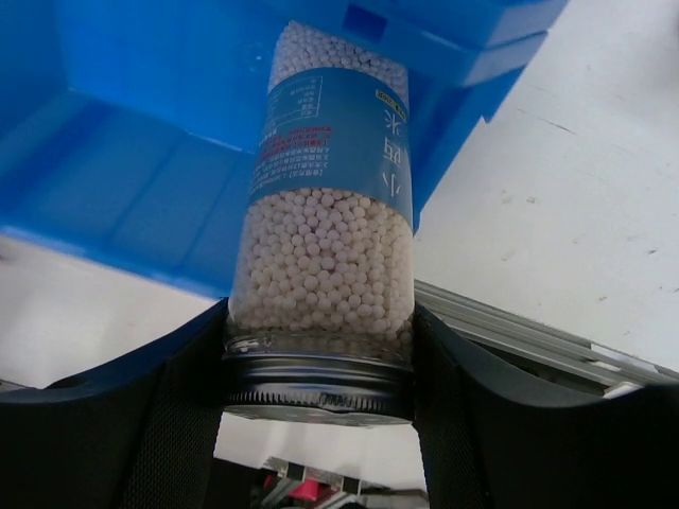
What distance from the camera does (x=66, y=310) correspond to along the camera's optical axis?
45.6cm

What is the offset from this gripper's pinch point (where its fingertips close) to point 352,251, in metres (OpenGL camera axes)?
(0.010, 0.019, 0.034)

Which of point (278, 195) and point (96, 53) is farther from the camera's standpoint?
point (96, 53)

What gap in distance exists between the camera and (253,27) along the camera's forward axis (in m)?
0.215

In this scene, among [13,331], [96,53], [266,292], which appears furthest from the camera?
[13,331]

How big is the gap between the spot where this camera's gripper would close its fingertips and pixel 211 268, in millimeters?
84

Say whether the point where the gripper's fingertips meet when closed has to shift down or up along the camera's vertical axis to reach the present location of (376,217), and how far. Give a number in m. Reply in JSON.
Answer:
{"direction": "up", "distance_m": 0.029}

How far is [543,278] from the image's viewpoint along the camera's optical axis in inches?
12.75

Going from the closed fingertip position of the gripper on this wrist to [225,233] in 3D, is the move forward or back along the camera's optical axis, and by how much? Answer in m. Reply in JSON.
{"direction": "forward", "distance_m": 0.076}

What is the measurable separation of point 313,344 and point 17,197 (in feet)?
0.603

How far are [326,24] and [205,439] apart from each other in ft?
0.384

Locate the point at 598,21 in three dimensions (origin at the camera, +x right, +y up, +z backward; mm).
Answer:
(123, 114, -195)

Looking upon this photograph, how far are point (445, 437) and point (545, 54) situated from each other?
0.201 meters

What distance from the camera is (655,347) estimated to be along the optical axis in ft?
1.201

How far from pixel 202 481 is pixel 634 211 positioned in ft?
0.961

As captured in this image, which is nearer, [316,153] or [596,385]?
[316,153]

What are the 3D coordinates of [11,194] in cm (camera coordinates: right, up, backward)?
(-15.8, 3.2, -19.8)

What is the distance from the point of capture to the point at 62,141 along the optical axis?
0.228 m

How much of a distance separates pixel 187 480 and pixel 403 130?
127 millimetres

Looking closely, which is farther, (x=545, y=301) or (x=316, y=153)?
(x=545, y=301)

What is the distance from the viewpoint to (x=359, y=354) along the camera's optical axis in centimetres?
10.4

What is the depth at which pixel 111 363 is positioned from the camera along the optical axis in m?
0.085

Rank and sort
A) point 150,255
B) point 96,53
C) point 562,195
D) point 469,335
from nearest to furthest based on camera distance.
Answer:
1. point 150,255
2. point 96,53
3. point 562,195
4. point 469,335

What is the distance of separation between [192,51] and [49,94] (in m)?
0.091

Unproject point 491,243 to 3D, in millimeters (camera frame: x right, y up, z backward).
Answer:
(112, 13, -305)

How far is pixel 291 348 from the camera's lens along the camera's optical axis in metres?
0.104

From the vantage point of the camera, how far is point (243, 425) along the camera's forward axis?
0.655 m
